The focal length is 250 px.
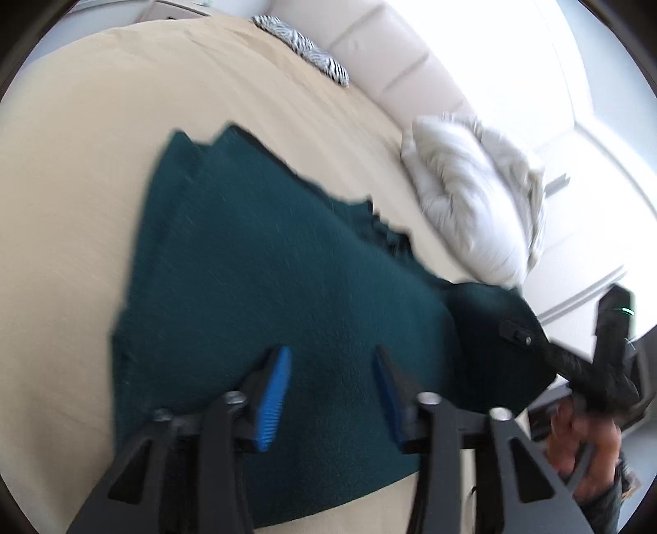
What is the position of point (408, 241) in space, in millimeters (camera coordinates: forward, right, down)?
(347, 114, -61)

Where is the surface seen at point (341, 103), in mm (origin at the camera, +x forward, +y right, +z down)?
(624, 37, -548)

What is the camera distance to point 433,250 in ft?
1.629

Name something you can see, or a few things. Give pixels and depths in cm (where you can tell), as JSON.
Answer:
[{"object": "zebra-patterned cushion", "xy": [304, 49]}, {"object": "crumpled white pillow", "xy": [472, 197], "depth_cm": 51.4}, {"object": "bed", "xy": [82, 185]}, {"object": "pale padded headboard", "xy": [393, 54]}, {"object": "dark teal garment", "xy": [255, 279], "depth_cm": 13.2}]

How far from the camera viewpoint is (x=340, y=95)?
2.379 ft

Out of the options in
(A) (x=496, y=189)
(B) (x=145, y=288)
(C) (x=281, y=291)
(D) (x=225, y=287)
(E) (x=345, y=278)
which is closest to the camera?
(B) (x=145, y=288)

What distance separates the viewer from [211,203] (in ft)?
0.426

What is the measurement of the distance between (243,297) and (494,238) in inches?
24.77

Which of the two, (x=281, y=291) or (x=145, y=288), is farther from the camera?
(x=281, y=291)

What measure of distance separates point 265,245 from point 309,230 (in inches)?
1.63

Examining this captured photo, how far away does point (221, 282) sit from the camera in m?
0.117

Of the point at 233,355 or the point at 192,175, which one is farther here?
the point at 192,175

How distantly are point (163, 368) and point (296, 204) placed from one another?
0.141 metres

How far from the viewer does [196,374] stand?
0.298ft

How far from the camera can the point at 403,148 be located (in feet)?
2.853

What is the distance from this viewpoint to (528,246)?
631 millimetres

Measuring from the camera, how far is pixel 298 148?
10.74 inches

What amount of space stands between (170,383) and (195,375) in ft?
0.040
